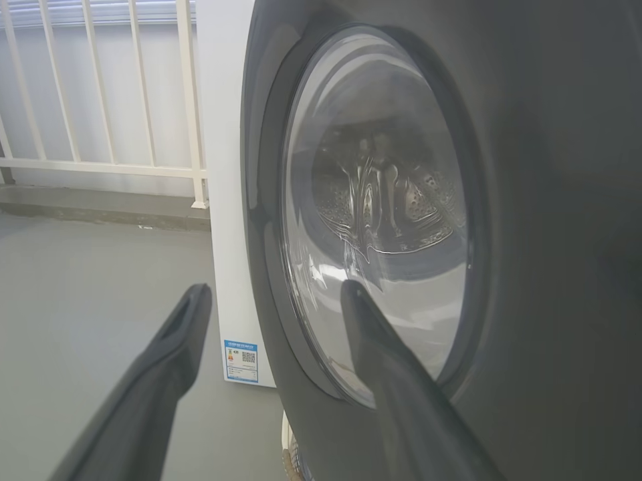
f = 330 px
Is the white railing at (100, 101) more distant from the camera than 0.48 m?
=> yes
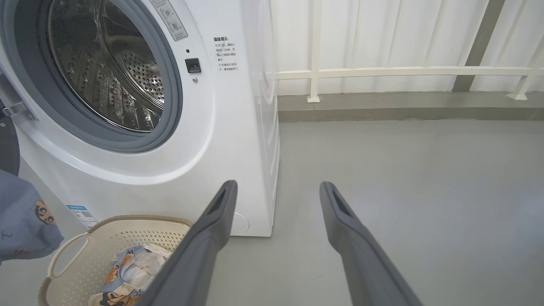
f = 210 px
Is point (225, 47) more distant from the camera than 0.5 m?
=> no
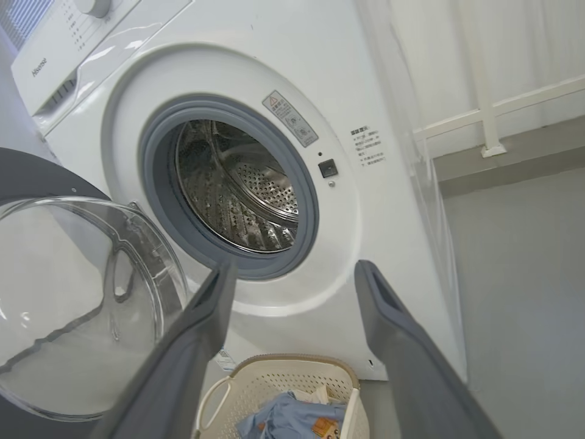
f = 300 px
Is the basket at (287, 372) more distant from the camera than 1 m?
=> no
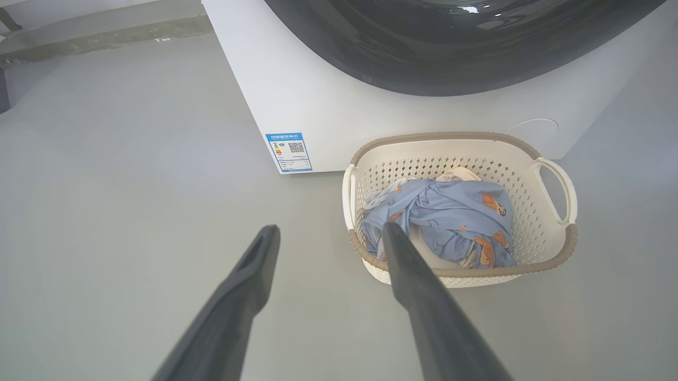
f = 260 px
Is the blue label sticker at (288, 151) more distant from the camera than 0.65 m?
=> no
